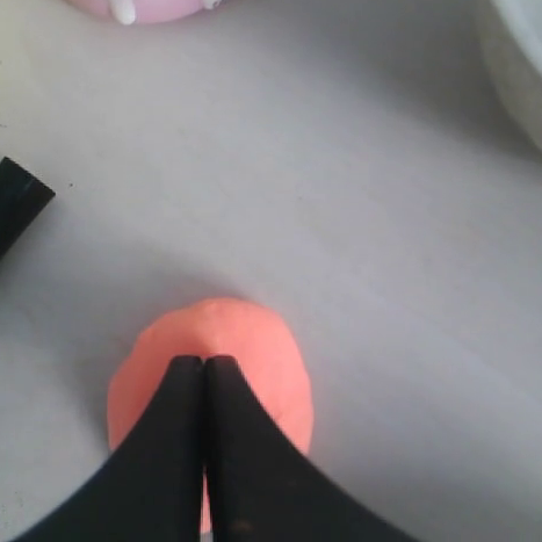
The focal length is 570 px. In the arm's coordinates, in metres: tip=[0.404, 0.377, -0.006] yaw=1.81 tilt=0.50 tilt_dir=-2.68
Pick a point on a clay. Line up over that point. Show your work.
Clay: at (258, 345)
Spot straight below the gripper: (214, 388)
Gap right in the picture: about 0.011 m
Gap up in the picture: about 0.012 m
Picture right, in the arm's axes = (cos(yaw), sin(yaw)) = (cos(1.81), sin(1.81)) = (-0.237, 0.972)
Picture up, in the arm's axes = (-sin(yaw), cos(yaw)) = (-0.972, -0.237)
Move = gap right * picture right + gap up * picture up = 0.011 * (-0.237, 0.972) + 0.012 * (-0.972, -0.237) = (-0.014, 0.008) m
New position = tip + move = (0.404, 0.377) + (-0.014, 0.008) = (0.390, 0.385) m
Distance to move = sqrt((-0.014)^2 + 0.008^2) = 0.016 m
Lined up before moving (within 0.02 m)? 0.016 < 0.02, so yes
